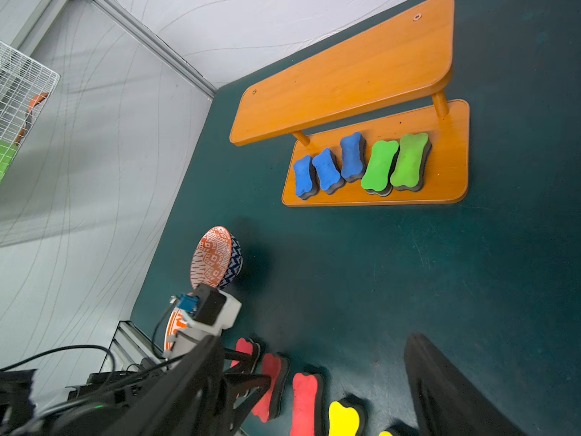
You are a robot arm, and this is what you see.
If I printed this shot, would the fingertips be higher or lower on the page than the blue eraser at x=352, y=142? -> Lower
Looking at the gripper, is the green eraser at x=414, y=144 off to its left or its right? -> Right
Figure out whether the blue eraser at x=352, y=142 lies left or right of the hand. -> Right
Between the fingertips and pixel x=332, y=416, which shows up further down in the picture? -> Pixel x=332, y=416
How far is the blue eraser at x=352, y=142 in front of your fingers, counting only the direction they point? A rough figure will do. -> ~321 mm
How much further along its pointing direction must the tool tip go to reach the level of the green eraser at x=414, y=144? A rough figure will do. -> ~263 mm
